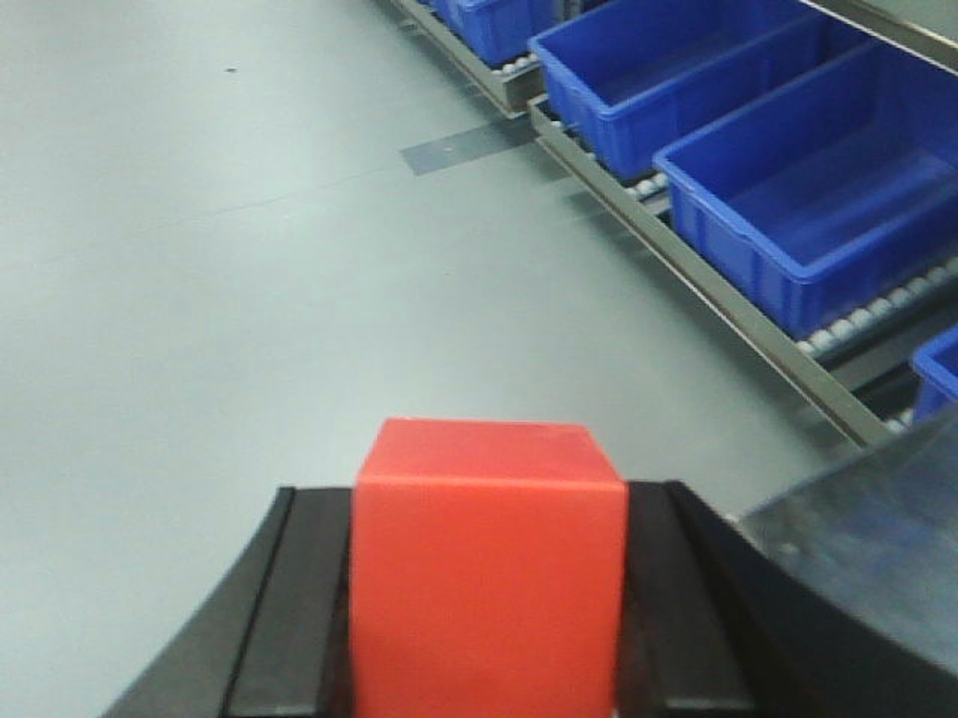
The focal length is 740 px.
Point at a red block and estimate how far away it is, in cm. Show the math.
Location: (490, 524)
Edges: (352, 567), (622, 575)
Size in pixels = √((622 − 352)² + (575 − 567)²) = 270 px
True size ≈ 3.5 cm
Distance = focal length × true size ÷ size in pixels = 740 × 3.5 ÷ 270 = 9.6 cm
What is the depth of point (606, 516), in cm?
9.6
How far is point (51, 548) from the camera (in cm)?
121.4
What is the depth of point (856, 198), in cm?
121.6
